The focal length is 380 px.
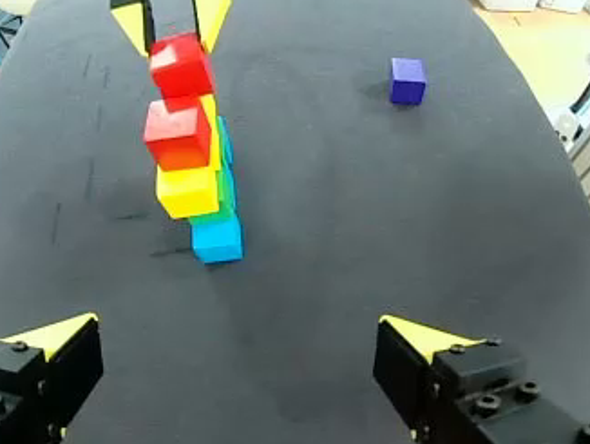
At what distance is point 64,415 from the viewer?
0.237 feet

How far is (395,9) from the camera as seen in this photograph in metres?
0.402

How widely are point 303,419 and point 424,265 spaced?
0.457 ft

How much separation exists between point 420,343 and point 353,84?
309 mm

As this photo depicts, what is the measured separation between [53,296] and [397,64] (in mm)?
368

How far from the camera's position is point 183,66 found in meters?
0.193

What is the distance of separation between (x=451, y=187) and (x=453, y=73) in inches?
5.48

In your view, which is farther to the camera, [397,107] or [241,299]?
[397,107]

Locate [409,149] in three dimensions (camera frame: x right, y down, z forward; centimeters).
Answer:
(10.1, -6.0, 31.8)

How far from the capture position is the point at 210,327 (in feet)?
0.867

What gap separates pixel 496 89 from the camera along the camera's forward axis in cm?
34.3

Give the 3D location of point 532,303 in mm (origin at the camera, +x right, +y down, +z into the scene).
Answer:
(190, 68, 255)

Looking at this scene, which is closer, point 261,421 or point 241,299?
point 261,421

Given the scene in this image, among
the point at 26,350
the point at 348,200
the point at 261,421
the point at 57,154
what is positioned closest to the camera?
the point at 26,350

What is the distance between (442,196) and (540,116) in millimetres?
162

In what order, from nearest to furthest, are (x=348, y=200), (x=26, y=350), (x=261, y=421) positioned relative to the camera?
1. (x=26, y=350)
2. (x=261, y=421)
3. (x=348, y=200)

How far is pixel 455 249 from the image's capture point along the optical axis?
0.915 ft

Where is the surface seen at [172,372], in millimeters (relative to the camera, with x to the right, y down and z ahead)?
(-84, 110, 250)

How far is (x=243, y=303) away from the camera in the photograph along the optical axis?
0.888ft

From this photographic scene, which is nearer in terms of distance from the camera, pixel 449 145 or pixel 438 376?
pixel 438 376

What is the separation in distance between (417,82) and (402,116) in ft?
0.116

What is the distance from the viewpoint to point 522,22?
1515 millimetres

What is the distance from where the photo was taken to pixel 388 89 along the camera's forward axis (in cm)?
34.7
